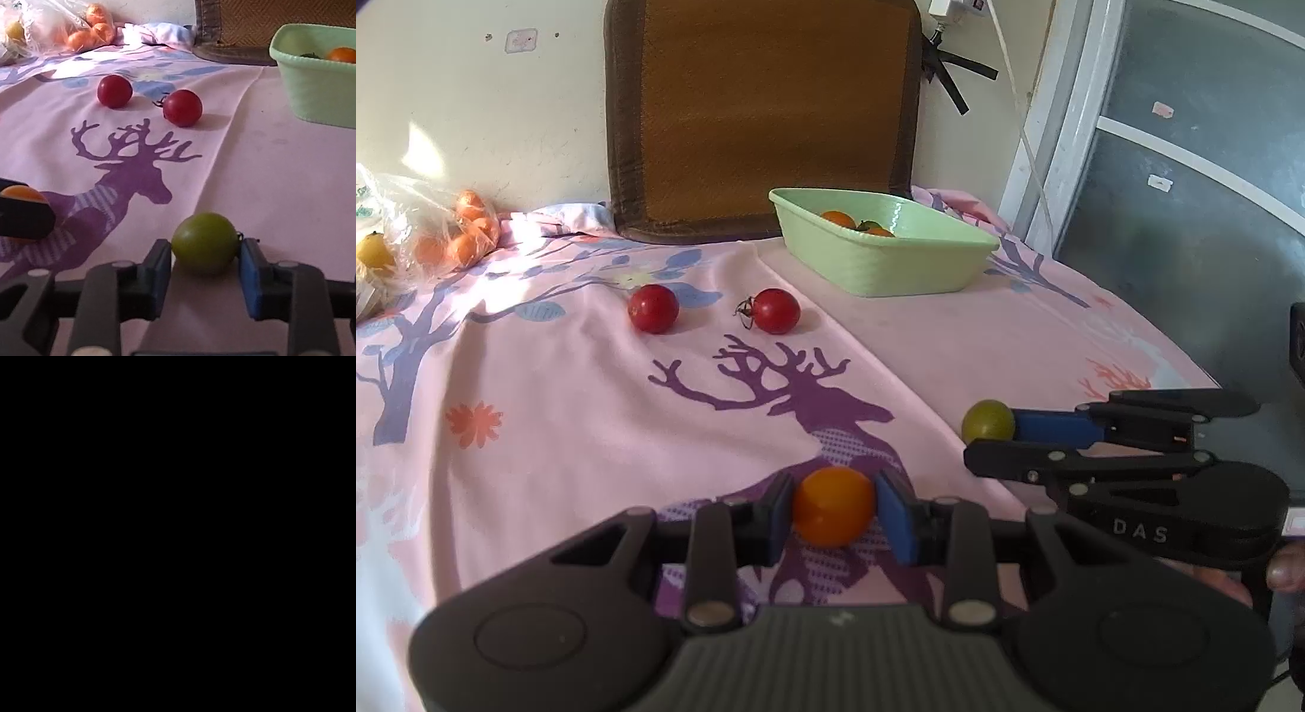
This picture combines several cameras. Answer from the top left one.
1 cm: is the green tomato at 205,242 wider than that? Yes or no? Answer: yes
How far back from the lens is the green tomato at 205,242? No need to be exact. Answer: 13 cm
